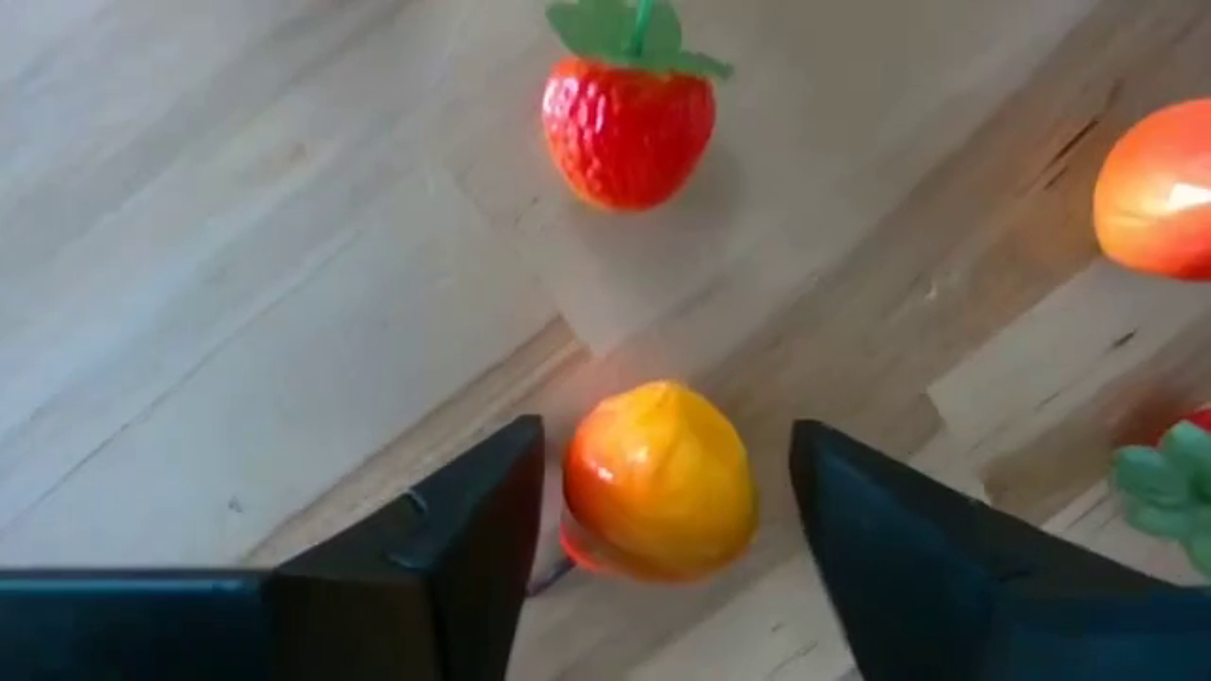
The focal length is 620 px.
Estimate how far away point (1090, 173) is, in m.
0.116
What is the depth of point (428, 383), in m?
0.106
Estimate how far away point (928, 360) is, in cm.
11.9
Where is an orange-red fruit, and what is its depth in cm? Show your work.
Position in the image: (629, 116)
Opposite edges: (543, 125), (702, 150)
Size in the image = sqrt((702 - 543)^2 + (150 - 125)^2) = 161 px
Actual size: about 2.4 cm
Distance from the camera = focal length * actual size / size in the image = 620 * 2.4 / 161 = 9.2 cm
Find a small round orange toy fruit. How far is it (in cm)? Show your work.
Position in the image: (657, 479)
Opposite edges: (657, 579), (663, 382)
Size in the image = sqrt((663 - 657)^2 + (579 - 382)^2) = 197 px
Actual size: about 3.0 cm
Distance from the camera = focal length * actual size / size in the image = 620 * 3.0 / 197 = 9.4 cm
